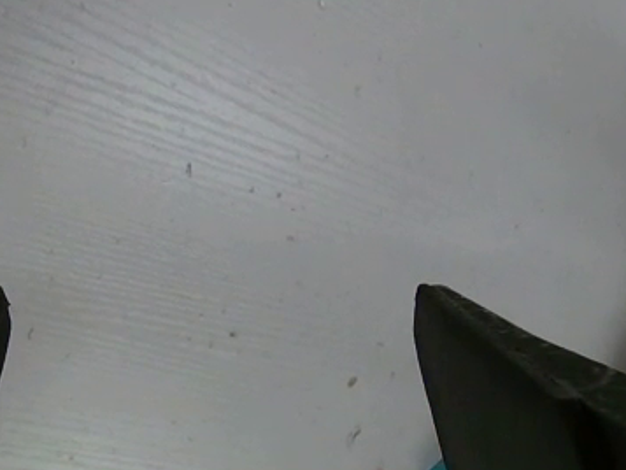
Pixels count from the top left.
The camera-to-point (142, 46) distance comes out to 257 millimetres.
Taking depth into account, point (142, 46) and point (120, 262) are 84 millimetres apart.
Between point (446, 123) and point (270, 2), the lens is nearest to point (270, 2).
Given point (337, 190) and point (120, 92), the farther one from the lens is point (337, 190).
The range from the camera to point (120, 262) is 261 millimetres.
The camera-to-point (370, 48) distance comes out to 316 millimetres.
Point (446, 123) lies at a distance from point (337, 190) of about 71 millimetres.
